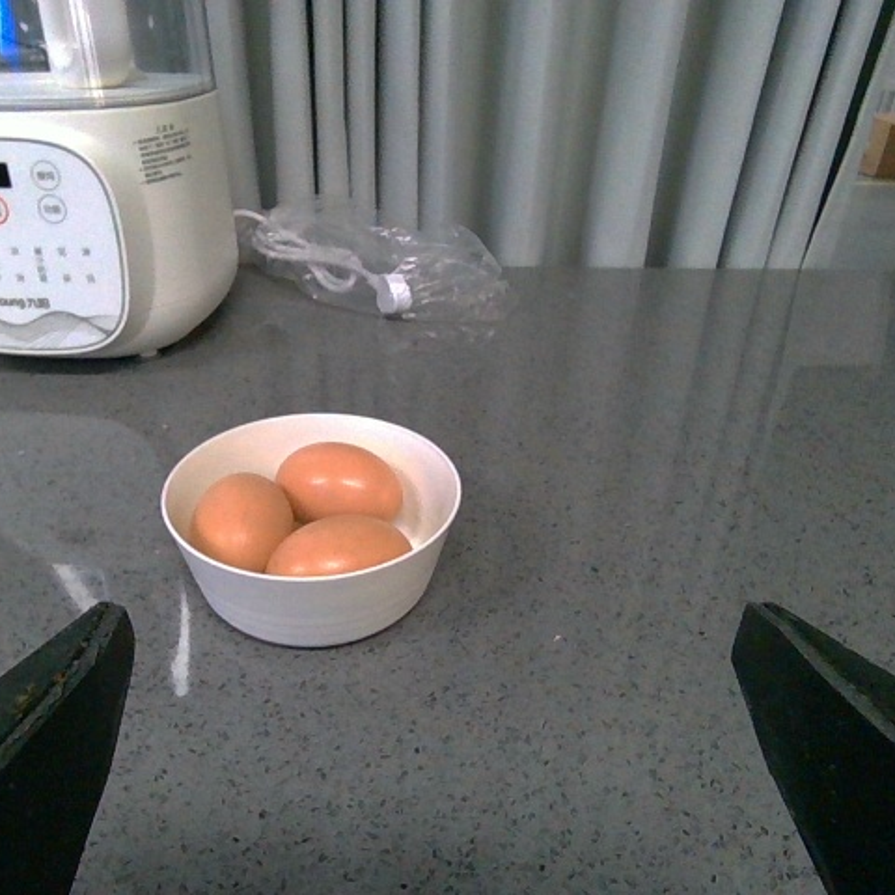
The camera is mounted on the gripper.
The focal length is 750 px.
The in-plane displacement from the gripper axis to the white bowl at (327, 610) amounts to 0.8 in left and 4.2 in down.
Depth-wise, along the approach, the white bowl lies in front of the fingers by 4.8 in.
